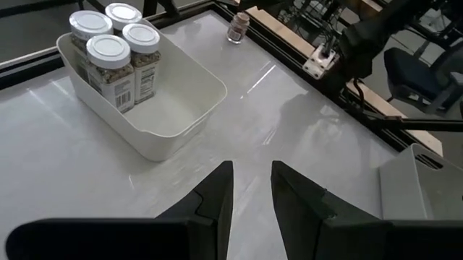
Please check if the fingers are aligned to the white tray @ (164, 120) within 5 cm. (yes/no)
no

Say whether I should move up or down, in my camera's view, to point at the white-topped spice jar @ (90, 24).
up

how far is the white-topped spice jar @ (90, 24) off the gripper centerline, left or right (cm)? Count left as positive.
17.4

The white-lidded jar @ (124, 14): how far in front of the fingers, along the direction the hand points (cm)?
23.1

